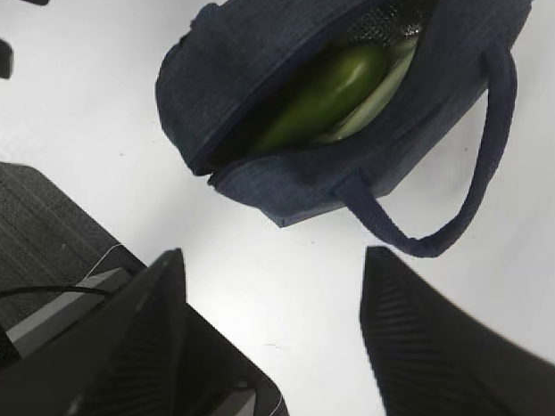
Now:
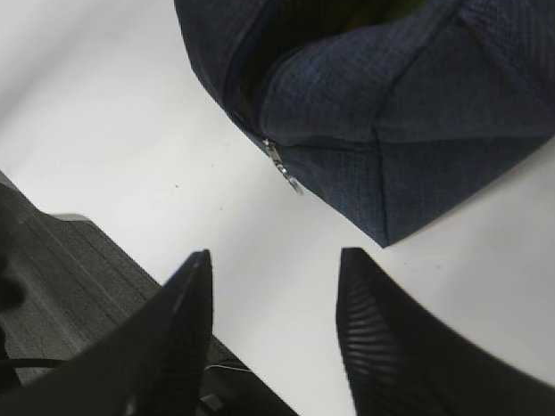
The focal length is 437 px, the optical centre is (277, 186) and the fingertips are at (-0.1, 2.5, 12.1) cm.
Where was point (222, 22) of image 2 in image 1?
[195, 126]
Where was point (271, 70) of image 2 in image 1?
[228, 168]
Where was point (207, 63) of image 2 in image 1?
[179, 145]
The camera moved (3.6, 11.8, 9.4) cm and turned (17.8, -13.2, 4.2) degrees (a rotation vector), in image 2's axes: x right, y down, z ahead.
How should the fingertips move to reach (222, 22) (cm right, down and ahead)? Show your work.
Same point in image 1: (195, 126)
Lens distortion: small
With the camera's turn undone = (195, 126) rotated by (-17.8, 13.2, -4.2) degrees = (298, 266)
Shift in y = 266 - 22 = 244 px
Pixels from centre = 266 - 186 = 80 px
Depth = (focal length · move down - pixels from centre · move ahead) / shift = (437 · 11.8 - 80 · 9.4) / 244 = (5156.6 - 752) / 244 = 4404.6 / 244 = 18.1 cm
Right of the camera = (x - centre x) · depth / focal length = (222 - 277) · 18.1 / 437 = -2.3 cm
Down from the camera = (y - centre y) · depth / focal length = (22 - 186) · 18.1 / 437 = -6.8 cm
Offset = (right, down, depth) - fingertips = (-2.3, -6.8, 18.1) - (-0.1, 2.5, 12.1) = (-2.2, -9.3, 6.0) cm
Is that point where the fingertips would close? no
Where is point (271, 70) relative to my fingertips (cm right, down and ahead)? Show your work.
Same point in image 1: (228, 168)
Lens distortion: small
With the camera's turn undone = (228, 168) rotated by (-17.8, 13.2, -4.2) degrees = (334, 307)
Shift in y = 307 - 70 = 237 px
Pixels from centre = 307 - 186 = 121 px
Depth = (focal length · move down - pixels from centre · move ahead) / shift = (437 · 11.8 - 121 · 9.4) / 237 = (5156.6 - 1137.4) / 237 = 4019.2 / 237 = 17.0 cm
Right of the camera = (x - centre x) · depth / focal length = (271 - 277) · 17.0 / 437 = -0.2 cm
Down from the camera = (y - centre y) · depth / focal length = (70 - 186) · 17.0 / 437 = -4.5 cm
Offset = (right, down, depth) - fingertips = (-0.2, -4.5, 17.0) - (-0.1, 2.5, 12.1) = (-0.1, -7.0, 4.9) cm
Is that point where the fingertips would close? no
